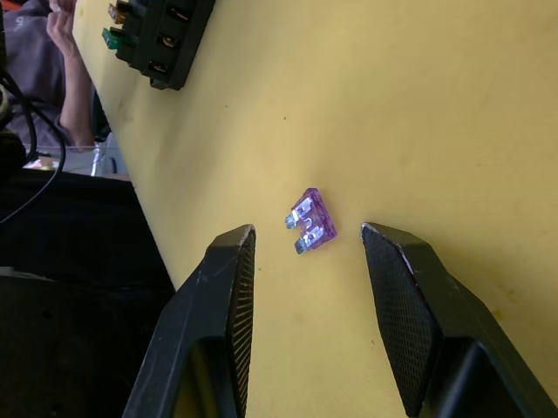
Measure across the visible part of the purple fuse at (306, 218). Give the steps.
True size ≈ 1.7 cm
Opposite edges: (299, 201), (319, 246)
Size in pixels = √((319 − 299)² + (246 − 201)²) = 49 px
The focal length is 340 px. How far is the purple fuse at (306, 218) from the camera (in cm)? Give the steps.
Distance from the camera = focal length × true size / size in pixels = 340 × 1.7 / 49 = 11.8 cm
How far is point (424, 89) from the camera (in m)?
0.092
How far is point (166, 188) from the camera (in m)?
0.219
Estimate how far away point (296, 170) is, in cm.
12.9
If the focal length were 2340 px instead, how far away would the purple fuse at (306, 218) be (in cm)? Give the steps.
Distance from the camera = focal length × true size / size in pixels = 2340 × 1.7 / 49 = 81.2 cm
